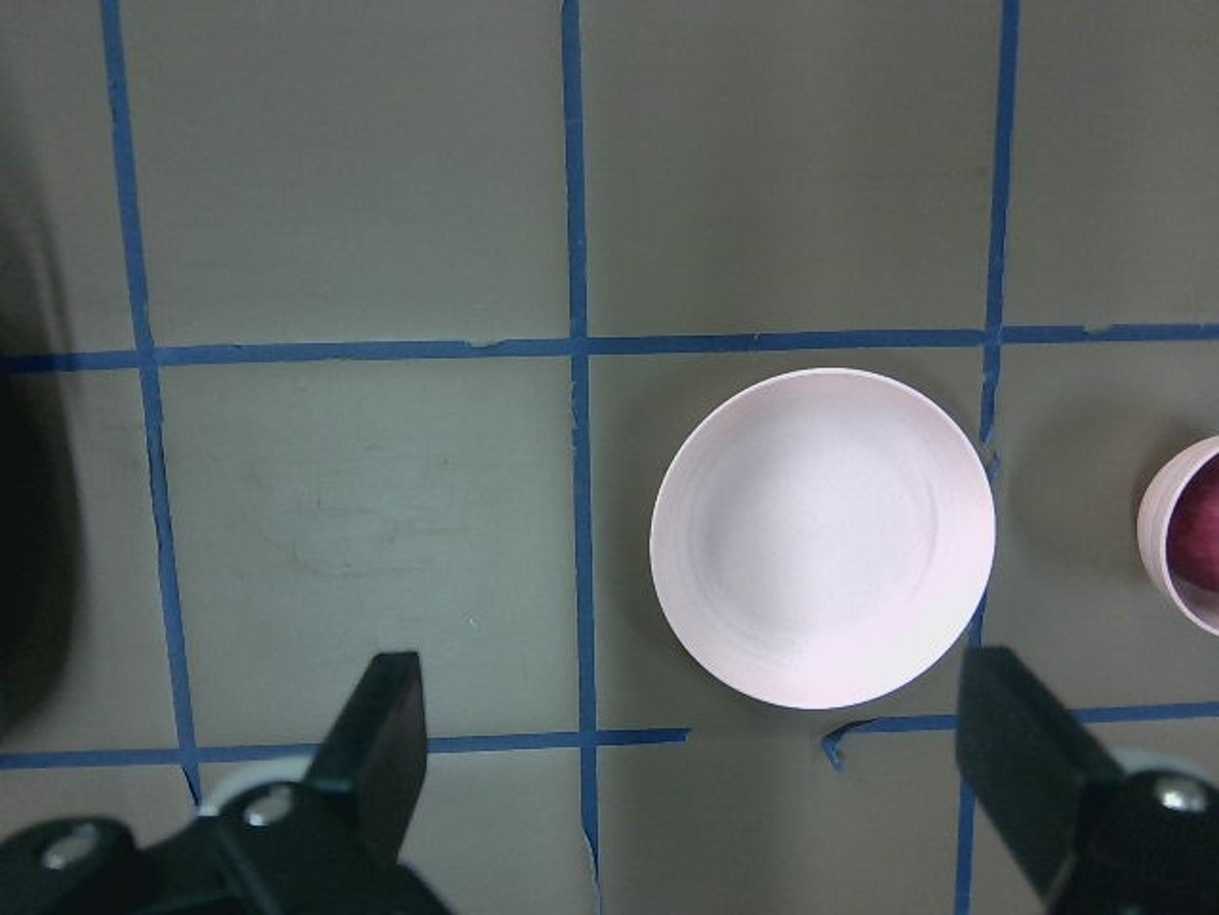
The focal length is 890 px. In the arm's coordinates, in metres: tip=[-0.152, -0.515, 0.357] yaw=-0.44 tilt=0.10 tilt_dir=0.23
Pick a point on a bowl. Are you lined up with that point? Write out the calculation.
Bowl: pixel (823, 519)
Going straight down, the gripper lands at: (613, 432)
Offset right in the image ≈ 0.122 m
Offset up in the image ≈ -0.054 m
Image right, in the arm's axes = (cos(yaw), sin(yaw)) = (cos(-0.44), sin(-0.44)) = (0.905, -0.426)
Image up, in the arm's axes = (-sin(yaw), cos(yaw)) = (0.426, 0.905)
Move = offset right × image right + offset up × image up = 0.122 × (0.905, -0.426) + (-0.054) × (0.426, 0.905) = (0.087, -0.101) m
New position = tip + move = (-0.152, -0.515) + (0.087, -0.101) = (-0.065, -0.616) m
Length of the move = √(0.087² + (-0.101)²) = 0.133 m
Lined up (within 0.02 m)? 0.133 ≥ 0.02, so no
